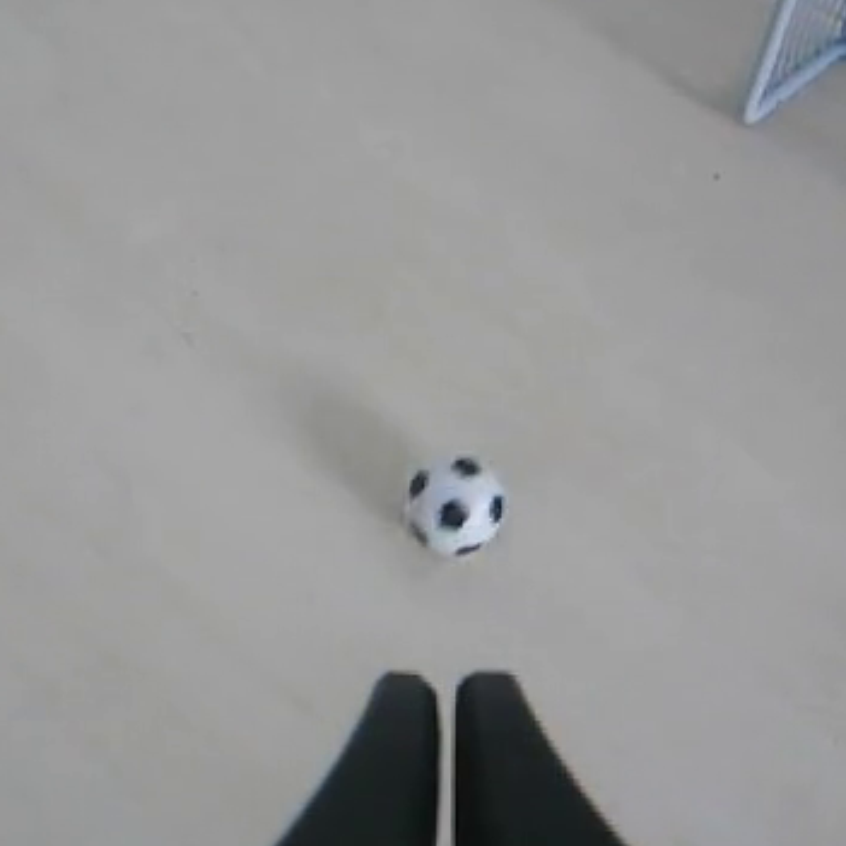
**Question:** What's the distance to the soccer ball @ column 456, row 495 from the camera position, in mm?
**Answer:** Depth: 429 millimeters.

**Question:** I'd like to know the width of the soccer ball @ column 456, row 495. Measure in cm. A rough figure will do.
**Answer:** Maybe 4 centimeters.

